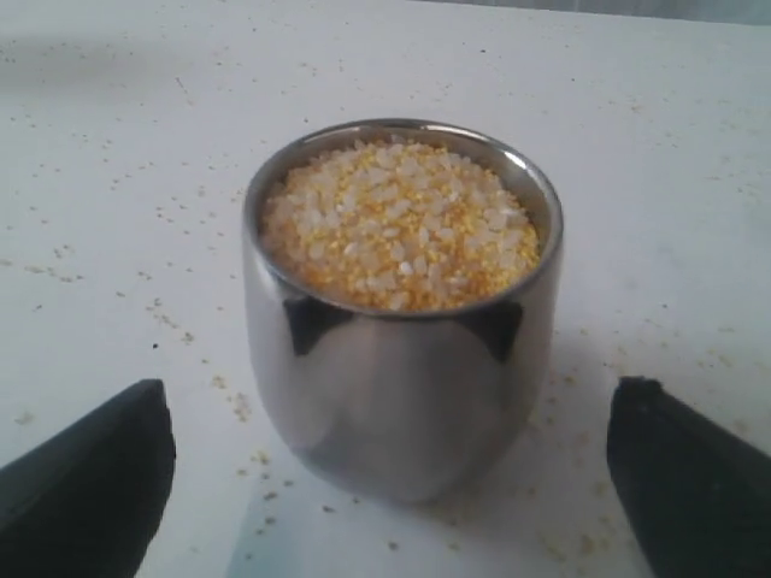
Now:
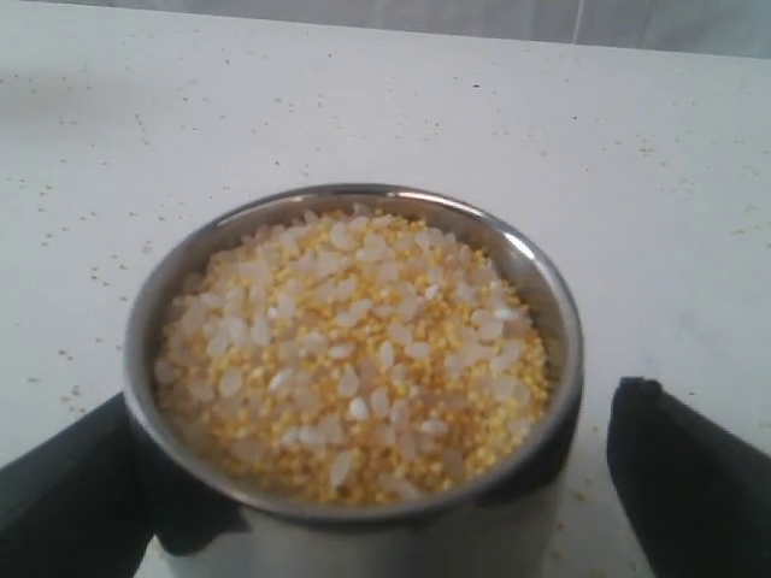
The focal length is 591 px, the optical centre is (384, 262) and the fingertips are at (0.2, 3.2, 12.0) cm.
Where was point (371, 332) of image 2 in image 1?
[411, 221]
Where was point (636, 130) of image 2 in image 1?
[628, 90]
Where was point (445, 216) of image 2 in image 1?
[462, 143]
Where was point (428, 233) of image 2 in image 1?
[449, 156]
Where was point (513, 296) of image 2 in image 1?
[514, 201]
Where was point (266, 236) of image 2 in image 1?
[328, 157]
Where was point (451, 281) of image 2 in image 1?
[467, 189]
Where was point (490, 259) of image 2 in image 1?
[497, 176]
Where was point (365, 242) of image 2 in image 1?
[402, 162]
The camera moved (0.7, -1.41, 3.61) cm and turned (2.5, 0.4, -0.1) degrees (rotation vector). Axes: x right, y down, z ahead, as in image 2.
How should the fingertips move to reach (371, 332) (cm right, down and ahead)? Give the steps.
Same point in image 1: (411, 221)
Lens distortion: small
With the camera's turn undone = (411, 221) rotated by (-2.5, -0.4, 0.1) degrees = (407, 247)
Disparity in y = 247 − 332 = -85 px
Pixels from centre = 247 − 262 = -15 px
Depth = (focal length × move down − pixels from centre × move ahead) / disparity = (591 × (-1.41) − (-15) × 3.61) / (-85) = (-833.31 − (-54.15)) / (-85) = -779.16 / (-85) = 9.2 cm
Right of the camera = (x − centre x) × depth / focal length = (371 − 384) × 9.2 / 591 = -0.2 cm
Down from the camera = (y − centre y) × depth / focal length = (332 − 262) × 9.2 / 591 = 1.1 cm
From the fingertips = (right, down, depth) − fingertips = (-0.2, 1.1, 9.2) − (0.2, 3.2, 12.0) = (-0.4, -2.1, -2.8) cm
Between the fingers? no
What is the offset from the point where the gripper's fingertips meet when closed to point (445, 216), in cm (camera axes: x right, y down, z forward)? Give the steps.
Same point in image 1: (462, 143)
Lens distortion: small
With the camera's turn undone = (462, 143) rotated by (-2.5, -0.4, 0.1) degrees = (457, 170)
Disparity in y = 170 − 216 = -46 px
Pixels from centre = 170 − 262 = -92 px
Depth = (focal length × move down − pixels from centre × move ahead) / disparity = (591 × (-1.41) − (-92) × 3.61) / (-46) = (-833.31 − (-332.12)) / (-46) = -501.19 / (-46) = 10.9 cm
Right of the camera = (x − centre x) × depth / focal length = (445 − 384) × 10.9 / 591 = 1.1 cm
Down from the camera = (y − centre y) × depth / focal length = (216 − 262) × 10.9 / 591 = -0.8 cm
From the fingertips = (right, down, depth) − fingertips = (1.1, -0.8, 10.9) − (0.2, 3.2, 12.0) = (0.9, -4.0, -1.1) cm
Between the fingers? no
